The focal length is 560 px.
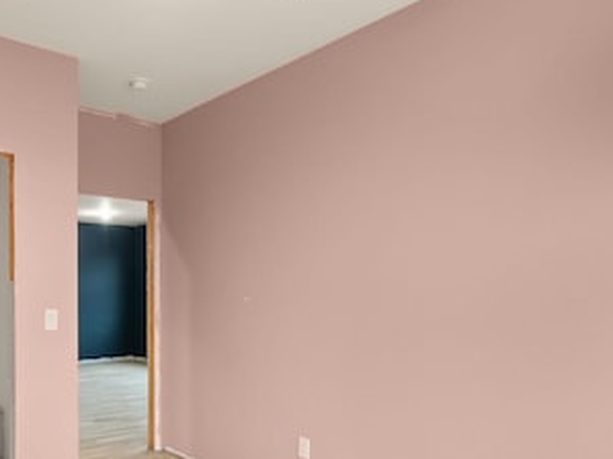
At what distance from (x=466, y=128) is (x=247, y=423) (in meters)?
2.21

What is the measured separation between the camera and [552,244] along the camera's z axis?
2.55 meters

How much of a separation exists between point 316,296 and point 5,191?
1.99 meters

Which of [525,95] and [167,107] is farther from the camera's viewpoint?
[167,107]

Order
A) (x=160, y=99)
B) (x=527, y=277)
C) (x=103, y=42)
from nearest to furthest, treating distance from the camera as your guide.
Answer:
(x=527, y=277) → (x=103, y=42) → (x=160, y=99)

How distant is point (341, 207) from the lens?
10.8 ft

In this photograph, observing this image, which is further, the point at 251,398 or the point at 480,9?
the point at 251,398

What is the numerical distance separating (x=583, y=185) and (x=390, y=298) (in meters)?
0.96

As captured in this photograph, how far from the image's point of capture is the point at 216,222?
4022mm

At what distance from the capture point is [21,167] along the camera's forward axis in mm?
2953

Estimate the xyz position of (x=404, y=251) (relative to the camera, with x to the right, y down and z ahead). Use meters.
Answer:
(0.46, 0.13, 3.01)

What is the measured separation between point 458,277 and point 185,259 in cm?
214

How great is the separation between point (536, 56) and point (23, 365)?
2862 mm

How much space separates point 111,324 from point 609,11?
9051mm

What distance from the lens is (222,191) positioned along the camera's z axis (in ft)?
13.1

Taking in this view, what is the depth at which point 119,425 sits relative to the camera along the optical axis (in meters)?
4.97

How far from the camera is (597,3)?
2551 mm

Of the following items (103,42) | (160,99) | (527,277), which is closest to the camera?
(527,277)

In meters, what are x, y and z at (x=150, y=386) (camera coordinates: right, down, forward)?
(-1.28, 1.28, 4.32)

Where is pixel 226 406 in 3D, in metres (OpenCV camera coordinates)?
(-0.57, 1.26, 3.82)

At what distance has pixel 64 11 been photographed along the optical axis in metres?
2.80

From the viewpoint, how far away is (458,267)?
2.81 m

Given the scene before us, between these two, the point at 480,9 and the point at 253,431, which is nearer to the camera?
the point at 480,9
